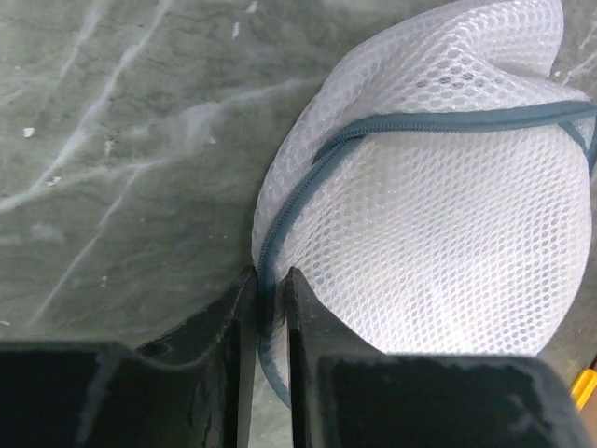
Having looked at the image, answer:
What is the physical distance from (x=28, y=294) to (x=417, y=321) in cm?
14.3

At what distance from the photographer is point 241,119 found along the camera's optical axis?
13.7 cm

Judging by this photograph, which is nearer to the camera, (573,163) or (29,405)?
(29,405)

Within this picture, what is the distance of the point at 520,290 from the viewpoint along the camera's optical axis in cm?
17.4

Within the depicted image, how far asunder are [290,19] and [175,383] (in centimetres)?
12.6

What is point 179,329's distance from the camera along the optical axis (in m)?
0.087

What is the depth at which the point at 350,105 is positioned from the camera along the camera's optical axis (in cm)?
13.5

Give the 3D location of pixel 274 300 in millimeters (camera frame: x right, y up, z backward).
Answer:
(-8, -27, -141)

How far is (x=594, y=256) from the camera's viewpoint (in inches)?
14.35

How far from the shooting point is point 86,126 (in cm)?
11.2

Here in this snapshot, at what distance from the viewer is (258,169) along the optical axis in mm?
148

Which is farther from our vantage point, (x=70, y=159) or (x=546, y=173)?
(x=546, y=173)

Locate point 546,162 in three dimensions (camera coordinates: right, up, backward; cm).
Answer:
(9.6, 2.4, -15.7)

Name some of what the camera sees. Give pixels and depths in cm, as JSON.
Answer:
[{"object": "bag", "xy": [455, 224], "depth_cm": 16.0}]

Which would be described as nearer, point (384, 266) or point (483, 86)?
point (483, 86)

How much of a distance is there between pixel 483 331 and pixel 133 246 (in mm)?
148

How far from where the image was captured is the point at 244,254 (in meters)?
0.157

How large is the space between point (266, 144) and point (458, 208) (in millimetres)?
78
